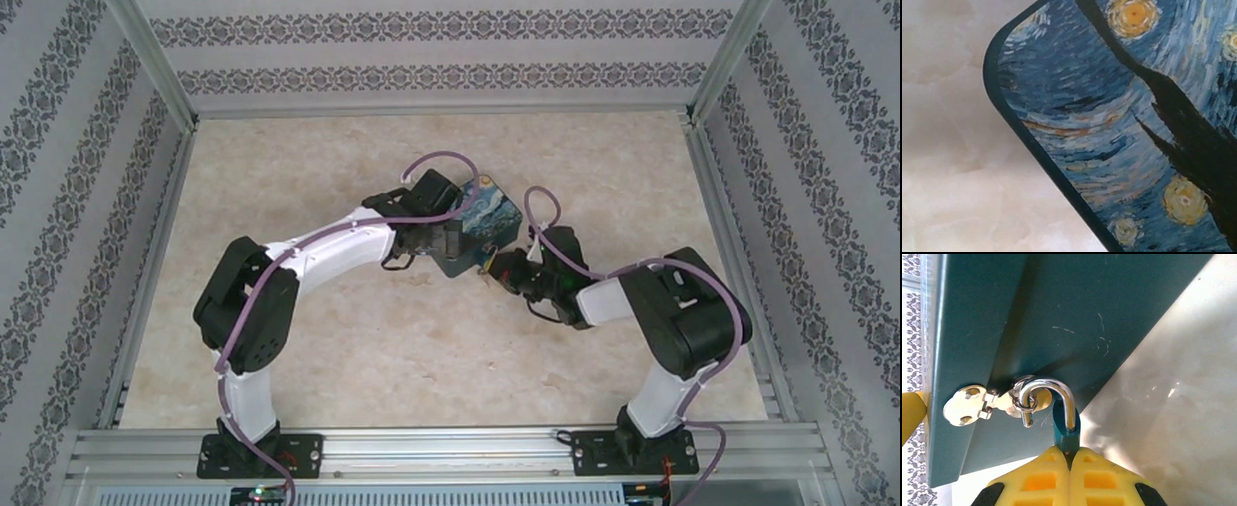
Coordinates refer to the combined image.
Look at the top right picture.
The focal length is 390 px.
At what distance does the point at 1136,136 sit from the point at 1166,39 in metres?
0.028

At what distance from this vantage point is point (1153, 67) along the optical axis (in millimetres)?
103

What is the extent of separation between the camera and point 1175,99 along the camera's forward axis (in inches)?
4.02

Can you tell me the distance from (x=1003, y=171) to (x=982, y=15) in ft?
0.225

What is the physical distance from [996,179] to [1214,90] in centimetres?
10.0

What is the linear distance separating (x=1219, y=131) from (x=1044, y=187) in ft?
0.282

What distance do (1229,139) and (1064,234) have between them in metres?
0.089

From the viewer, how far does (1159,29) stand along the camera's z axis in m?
0.104

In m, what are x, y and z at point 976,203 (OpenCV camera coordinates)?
(-0.039, 0.033, 0.165)

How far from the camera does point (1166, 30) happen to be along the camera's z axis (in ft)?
0.340

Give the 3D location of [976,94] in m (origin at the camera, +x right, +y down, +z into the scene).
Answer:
(-0.040, -0.014, 0.167)

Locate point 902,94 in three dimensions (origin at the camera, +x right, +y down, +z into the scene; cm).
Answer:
(-7.2, -1.4, 16.6)

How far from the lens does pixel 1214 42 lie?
0.102 metres

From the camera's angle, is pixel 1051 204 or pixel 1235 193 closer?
pixel 1235 193

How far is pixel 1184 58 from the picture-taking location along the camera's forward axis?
103 mm

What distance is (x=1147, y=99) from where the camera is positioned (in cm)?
10.3

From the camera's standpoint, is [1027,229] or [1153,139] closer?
[1153,139]

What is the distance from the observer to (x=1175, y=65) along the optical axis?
103mm

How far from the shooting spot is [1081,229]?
16.5 centimetres
